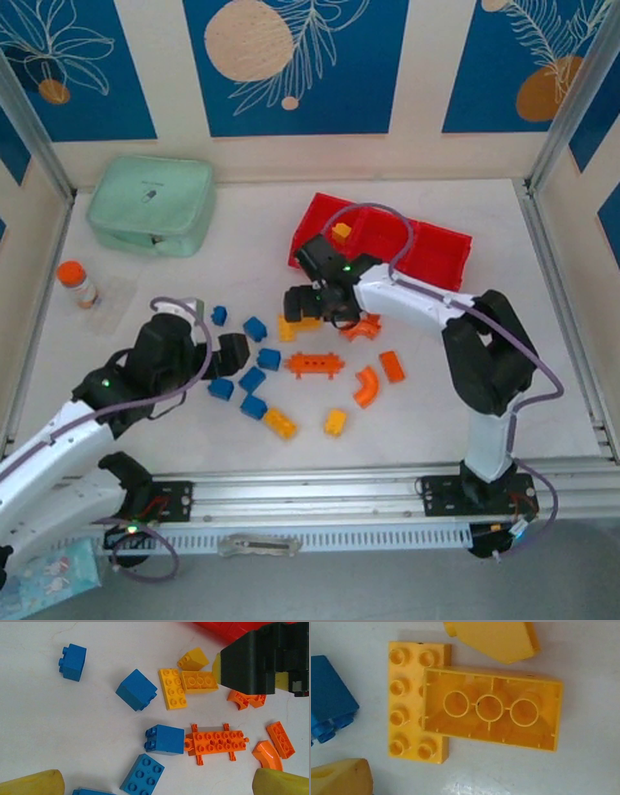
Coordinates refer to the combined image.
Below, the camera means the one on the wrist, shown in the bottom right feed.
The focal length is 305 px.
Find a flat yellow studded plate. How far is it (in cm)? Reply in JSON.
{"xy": [412, 713], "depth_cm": 15.9}
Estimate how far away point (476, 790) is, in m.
0.167
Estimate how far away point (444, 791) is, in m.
0.171
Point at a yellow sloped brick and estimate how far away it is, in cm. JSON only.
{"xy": [491, 622], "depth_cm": 12.4}
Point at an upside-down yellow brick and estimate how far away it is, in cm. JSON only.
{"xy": [493, 709], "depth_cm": 14.0}
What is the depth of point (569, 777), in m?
0.155
